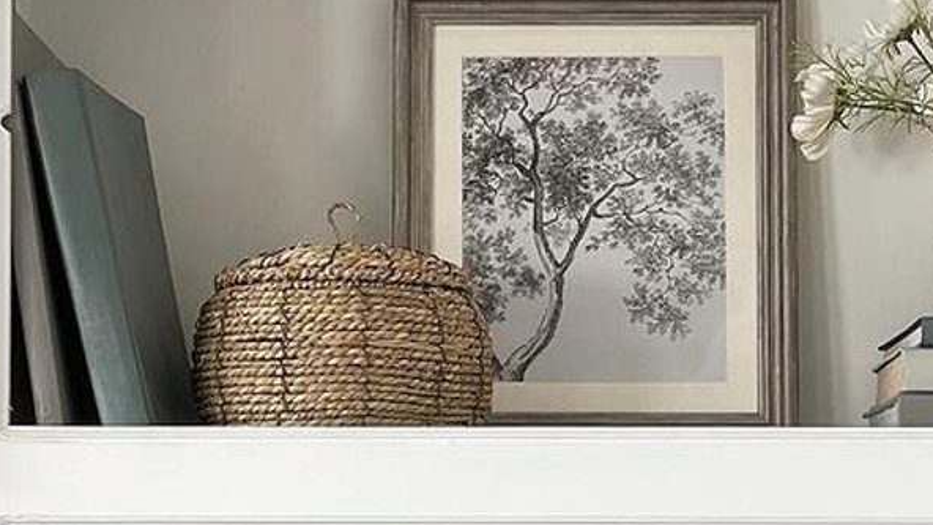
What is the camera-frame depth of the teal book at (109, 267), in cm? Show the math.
Edges: (73, 68), (147, 425)
True span across the view ≈ 26.0 cm
Span in the image = sqrt((147 - 73)^2 + (425 - 68)^2) = 365 px
Focal length ≈ 2180 px
Depth = focal length * true span / span in the image = 2180 * 26.0 / 365 = 155.3 cm
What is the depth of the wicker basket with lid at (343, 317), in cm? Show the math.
Edges: (191, 351), (494, 351)
True span across the view ≈ 21.5 cm
Span in the image = 494 - 191 = 303 px
Depth = focal length * true span / span in the image = 2180 * 21.5 / 303 = 154.7 cm
